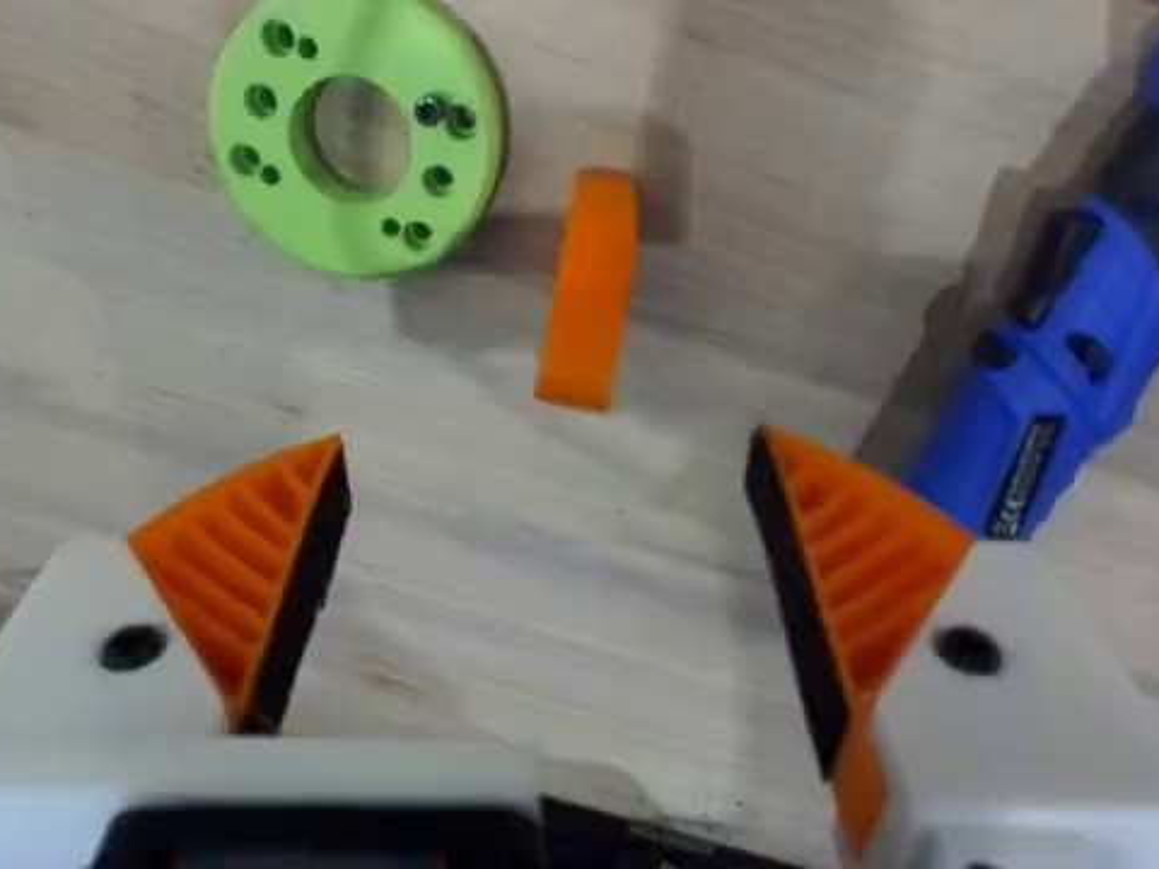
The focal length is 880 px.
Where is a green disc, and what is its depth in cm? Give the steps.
Position in the image: (356, 230)
Edges: (211, 137), (503, 137)
Size in the image = 503 - 211 = 292 px
Actual size ≈ 8.9 cm
Distance = focal length · actual size / size in the image = 880 · 8.9 / 292 = 26.8 cm
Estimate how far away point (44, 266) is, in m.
0.316
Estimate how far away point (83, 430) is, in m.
0.349
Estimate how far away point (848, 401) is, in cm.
31.4
